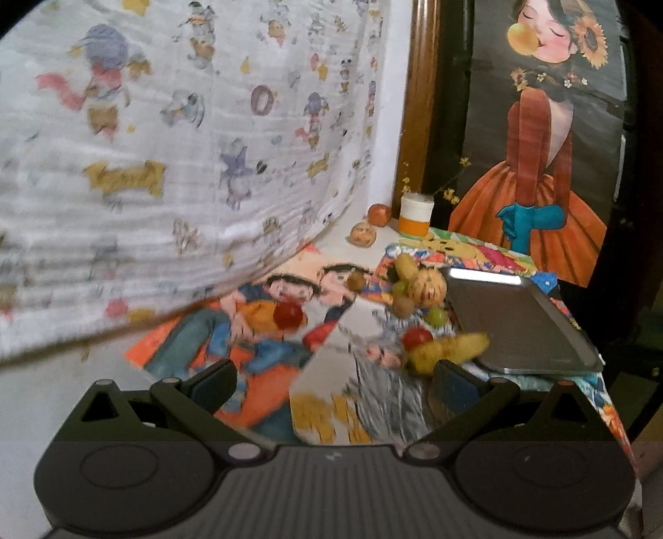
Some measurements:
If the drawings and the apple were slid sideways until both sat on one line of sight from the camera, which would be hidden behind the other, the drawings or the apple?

the apple

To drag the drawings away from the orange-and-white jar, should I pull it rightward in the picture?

no

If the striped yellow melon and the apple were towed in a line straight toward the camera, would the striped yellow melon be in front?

yes

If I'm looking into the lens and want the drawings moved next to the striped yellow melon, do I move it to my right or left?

left

